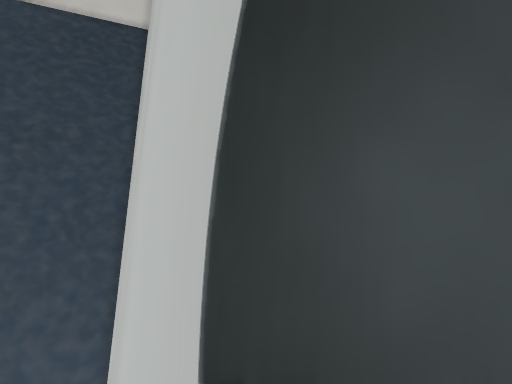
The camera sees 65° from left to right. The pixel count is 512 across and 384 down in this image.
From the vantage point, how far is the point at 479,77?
13.1 cm

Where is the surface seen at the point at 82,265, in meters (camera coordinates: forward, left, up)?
(1.362, 0.588, -0.249)

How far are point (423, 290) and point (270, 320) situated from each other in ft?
0.51

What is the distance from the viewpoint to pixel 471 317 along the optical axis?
4.85 inches

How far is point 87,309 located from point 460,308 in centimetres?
134.9

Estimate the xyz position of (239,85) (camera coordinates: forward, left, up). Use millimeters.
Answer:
(447, 18, 118)

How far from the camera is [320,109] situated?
0.793 feet

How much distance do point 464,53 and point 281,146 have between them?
6.67 inches

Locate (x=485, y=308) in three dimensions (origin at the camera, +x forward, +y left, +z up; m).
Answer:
(0.119, -0.068, -0.034)

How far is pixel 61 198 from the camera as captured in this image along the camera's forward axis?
148.3 centimetres

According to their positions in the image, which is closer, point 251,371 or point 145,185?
point 145,185

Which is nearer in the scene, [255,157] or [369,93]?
[369,93]

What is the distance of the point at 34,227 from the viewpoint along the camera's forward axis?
1.39 m

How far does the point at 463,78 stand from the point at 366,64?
2.65 inches

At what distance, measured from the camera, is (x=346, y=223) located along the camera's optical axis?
7.83 inches

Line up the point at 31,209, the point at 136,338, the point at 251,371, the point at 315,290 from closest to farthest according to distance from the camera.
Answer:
the point at 136,338
the point at 315,290
the point at 251,371
the point at 31,209

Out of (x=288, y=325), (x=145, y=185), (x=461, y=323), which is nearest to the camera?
(x=145, y=185)

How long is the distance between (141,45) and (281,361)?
218.6 centimetres

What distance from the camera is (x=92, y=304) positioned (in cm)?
129.9

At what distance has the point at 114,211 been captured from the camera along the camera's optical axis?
152.0cm

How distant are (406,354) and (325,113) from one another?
137 millimetres

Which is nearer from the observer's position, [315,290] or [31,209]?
[315,290]

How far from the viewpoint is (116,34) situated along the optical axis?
2139 millimetres
